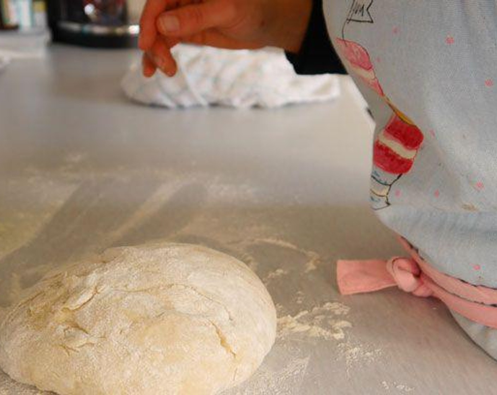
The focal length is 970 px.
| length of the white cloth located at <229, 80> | 0.36 m |
